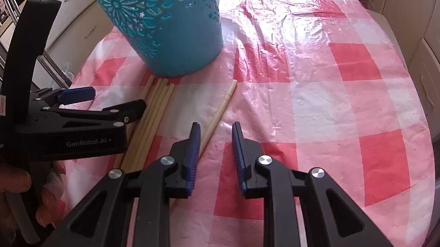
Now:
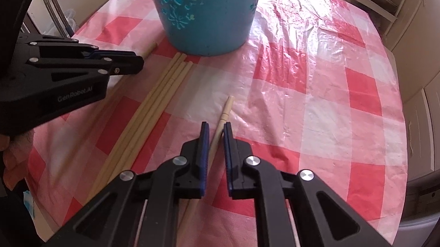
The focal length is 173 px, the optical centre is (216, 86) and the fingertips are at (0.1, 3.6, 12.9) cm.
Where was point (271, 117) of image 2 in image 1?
[257, 115]
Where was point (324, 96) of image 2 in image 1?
[311, 78]
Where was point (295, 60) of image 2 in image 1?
[273, 53]
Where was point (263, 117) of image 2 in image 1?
[249, 117]
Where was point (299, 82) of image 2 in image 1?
[281, 73]
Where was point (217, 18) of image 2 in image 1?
[180, 37]
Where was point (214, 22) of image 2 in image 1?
[179, 41]
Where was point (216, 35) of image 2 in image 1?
[186, 53]
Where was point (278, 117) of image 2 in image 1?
[264, 113]
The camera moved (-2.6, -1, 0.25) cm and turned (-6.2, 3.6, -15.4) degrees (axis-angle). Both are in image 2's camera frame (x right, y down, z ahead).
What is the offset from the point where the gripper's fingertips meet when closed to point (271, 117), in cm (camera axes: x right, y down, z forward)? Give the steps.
Match in image 1: (257, 115)
Lens distortion: small
Without the rotation = (257, 115) rotated by (6.2, -3.6, 15.4) degrees = (239, 104)
Parallax in x = 239 - 271 = -32 px
Pixels from centre = 239 - 216 = 23 px
Depth = (focal length * move right - pixels from centre * move ahead) / parallax = (173 * (-2.6) - 23 * 0.25) / (-32) = (-449.8 - 5.75) / (-32) = -455.55 / (-32) = 14.2 cm
Right of the camera: about 4.7 cm
Down from the camera: about 2.7 cm
Offset = (right, down, depth) - fingertips = (4.7, 2.7, 14.2) - (0.1, 3.6, 12.9) = (4.6, -0.9, 1.3) cm
Would the fingertips close on that exact spot? maybe
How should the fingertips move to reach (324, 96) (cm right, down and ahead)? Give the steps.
Match in image 1: (311, 78)
Lens distortion: too large to triangulate
Depth: about 14.4 cm
Right of the camera: about 10.5 cm
Down from the camera: about 1.0 cm
Offset = (right, down, depth) - fingertips = (10.5, 1.0, 14.4) - (0.1, 3.6, 12.9) = (10.4, -2.6, 1.5) cm
Would the fingertips close on that exact spot? no
